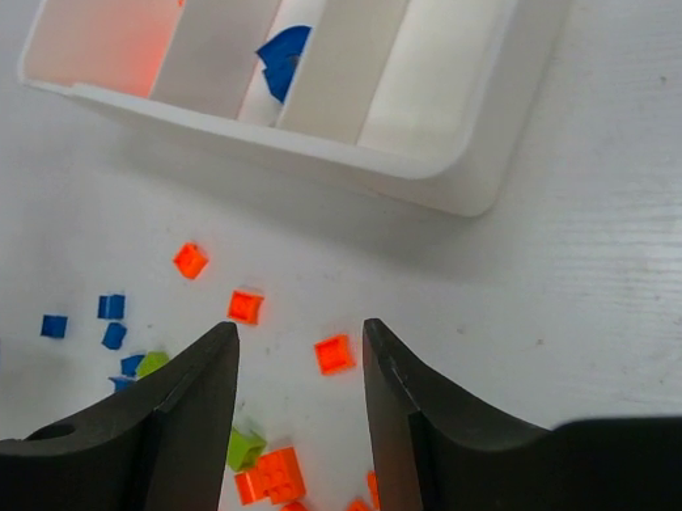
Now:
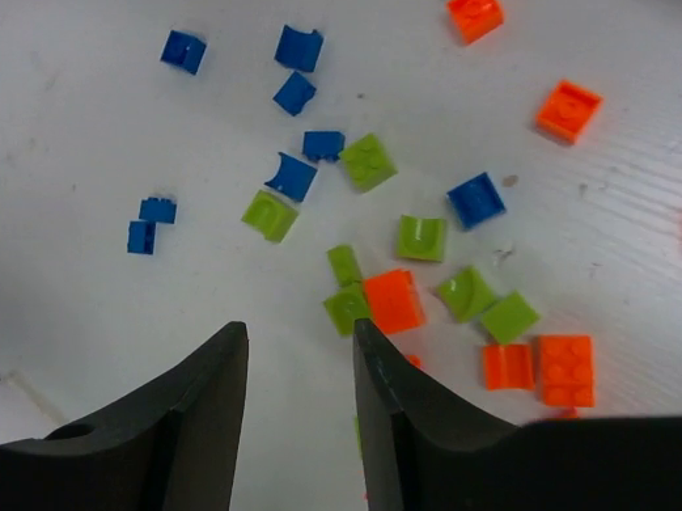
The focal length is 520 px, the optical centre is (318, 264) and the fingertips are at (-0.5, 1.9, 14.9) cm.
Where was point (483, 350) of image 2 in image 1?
[237, 479]
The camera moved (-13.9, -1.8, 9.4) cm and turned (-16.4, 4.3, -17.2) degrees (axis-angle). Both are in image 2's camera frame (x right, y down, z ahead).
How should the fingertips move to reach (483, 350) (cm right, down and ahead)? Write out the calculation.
Same point in image 1: (237, 479)
Lens distortion: small
With the camera's turn undone = (237, 479) rotated by (16.4, -4.3, 17.2) degrees = (167, 287)
Shift in x = 167 - 483 = -316 px
Pixels from centre = 167 - 318 = -151 px
Depth = (focal length · move right - pixels from centre · move ahead) / shift = (520 · (-13.9) - (-151) · 9.4) / (-316) = (-7228 - (-1419.4)) / (-316) = -5808.6 / (-316) = 18.4 cm
Right of the camera = (x - centre x) · depth / focal length = (483 - 318) · 18.4 / 520 = 5.8 cm
Down from the camera = (y - centre y) · depth / focal length = (350 - 264) · 18.4 / 520 = 3.0 cm
From the fingertips = (right, down, depth) - fingertips = (5.8, 3.0, 18.4) - (-0.5, 1.9, 14.9) = (6.3, 1.1, 3.5) cm
Would the fingertips close on that exact spot? no
